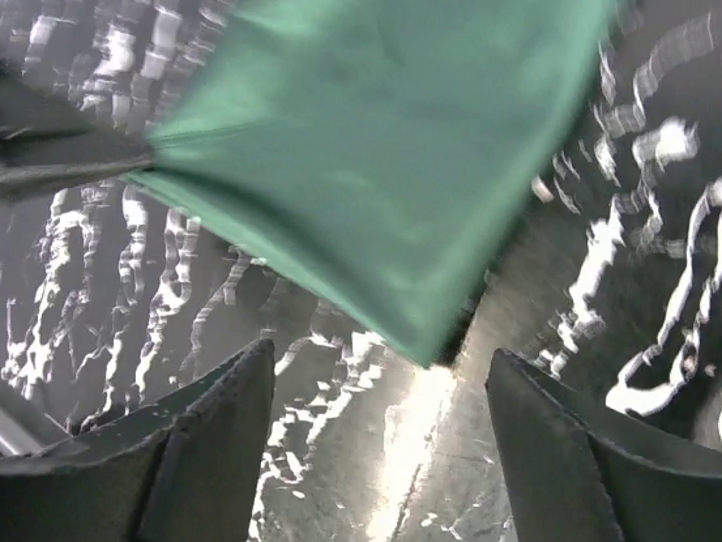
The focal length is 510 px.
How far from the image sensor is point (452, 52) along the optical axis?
26.3 cm

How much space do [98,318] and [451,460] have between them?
0.289m

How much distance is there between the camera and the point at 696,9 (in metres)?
0.210

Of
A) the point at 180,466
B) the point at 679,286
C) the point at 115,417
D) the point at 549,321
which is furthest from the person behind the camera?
the point at 115,417

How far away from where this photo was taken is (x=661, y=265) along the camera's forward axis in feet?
0.667

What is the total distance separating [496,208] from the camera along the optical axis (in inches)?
9.51

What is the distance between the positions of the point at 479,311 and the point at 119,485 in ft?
0.642

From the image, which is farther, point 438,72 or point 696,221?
point 438,72

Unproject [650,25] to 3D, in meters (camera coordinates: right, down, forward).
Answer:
(0.125, -0.106, 0.218)

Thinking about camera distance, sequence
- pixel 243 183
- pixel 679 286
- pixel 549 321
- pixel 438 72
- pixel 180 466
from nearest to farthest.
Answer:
1. pixel 180 466
2. pixel 679 286
3. pixel 549 321
4. pixel 438 72
5. pixel 243 183

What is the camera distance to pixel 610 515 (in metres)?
0.065

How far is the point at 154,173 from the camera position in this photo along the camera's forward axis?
1.010 feet

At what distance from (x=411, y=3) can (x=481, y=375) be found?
0.658ft

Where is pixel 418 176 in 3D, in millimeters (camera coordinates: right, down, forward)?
(29, -48, 261)

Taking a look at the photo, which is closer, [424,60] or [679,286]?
[679,286]

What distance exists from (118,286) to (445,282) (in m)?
0.257

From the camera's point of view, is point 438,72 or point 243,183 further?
point 243,183

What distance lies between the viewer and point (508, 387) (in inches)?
4.75

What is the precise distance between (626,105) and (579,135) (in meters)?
0.022

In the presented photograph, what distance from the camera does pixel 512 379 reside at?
118 millimetres

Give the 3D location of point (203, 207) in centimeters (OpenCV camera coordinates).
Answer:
(-9.3, -3.8, 30.7)

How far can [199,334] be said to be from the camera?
1.091 feet

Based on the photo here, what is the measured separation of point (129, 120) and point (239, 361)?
335 millimetres
